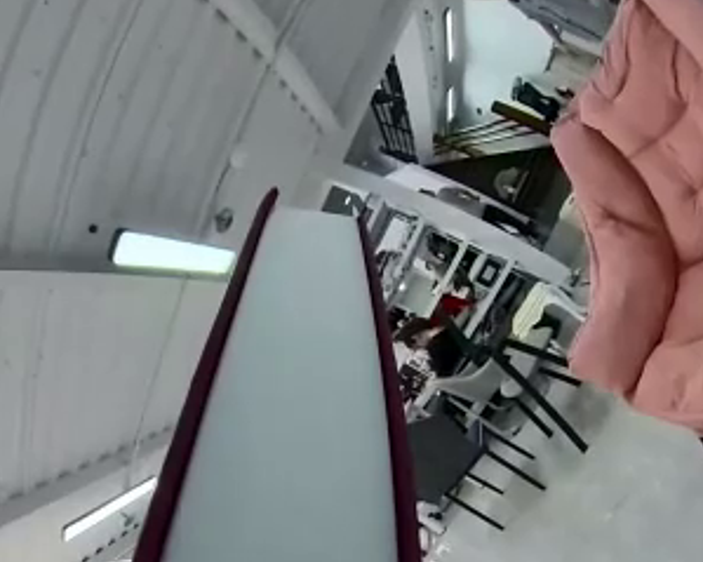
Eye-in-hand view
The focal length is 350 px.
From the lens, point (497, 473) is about 2.16m away.
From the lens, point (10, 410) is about 1.52m away.
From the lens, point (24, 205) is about 1.40m away.
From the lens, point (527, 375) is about 1.58m away.
